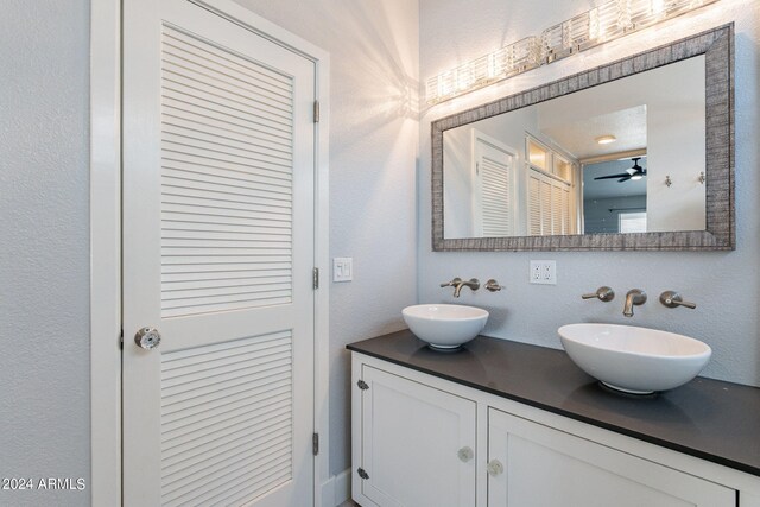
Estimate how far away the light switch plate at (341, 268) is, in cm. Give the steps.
Edges: (342, 257), (342, 282)
Real size ≈ 12.1 cm
Size in the image = 282 − 257 = 25 px
Focal length ≈ 340 px
Distance = focal length × real size ÷ size in the image = 340 × 12.1 ÷ 25 = 164.6 cm
